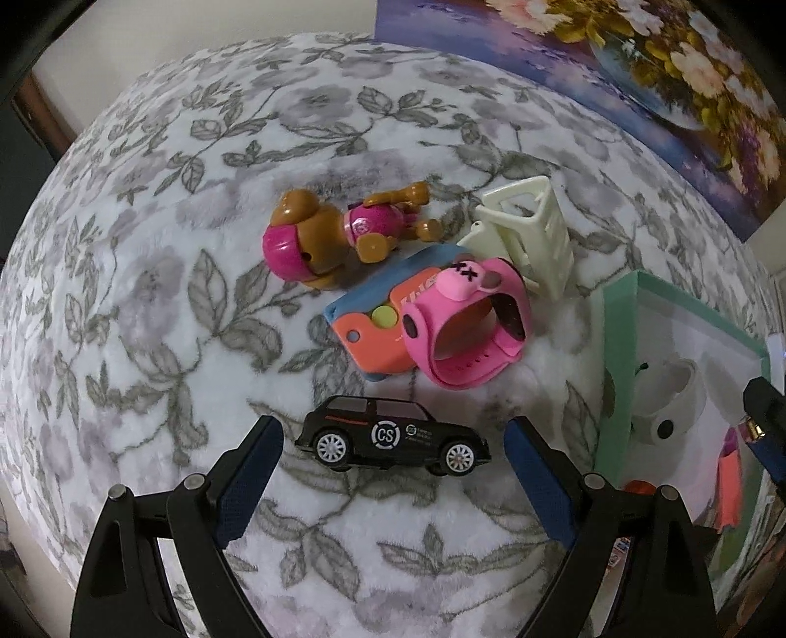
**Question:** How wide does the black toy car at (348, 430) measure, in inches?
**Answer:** 1.0 in.

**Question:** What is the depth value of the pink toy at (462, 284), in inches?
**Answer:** 3.4 in.

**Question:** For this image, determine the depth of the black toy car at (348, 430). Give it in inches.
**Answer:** 3.8 in.

